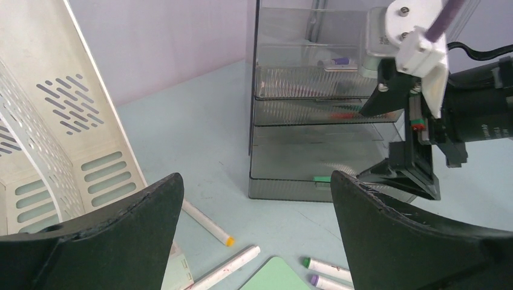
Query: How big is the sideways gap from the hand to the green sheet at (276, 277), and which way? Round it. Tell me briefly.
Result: 2 centimeters right, roughly.
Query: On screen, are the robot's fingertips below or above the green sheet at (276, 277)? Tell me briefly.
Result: In the picture, the robot's fingertips are above the green sheet at (276, 277).
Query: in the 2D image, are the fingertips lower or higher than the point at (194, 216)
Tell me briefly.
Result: The fingertips are higher in the 2D image.
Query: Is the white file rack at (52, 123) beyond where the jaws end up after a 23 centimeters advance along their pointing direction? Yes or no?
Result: no
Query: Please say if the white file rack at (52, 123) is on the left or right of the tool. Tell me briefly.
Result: Hmm, left.
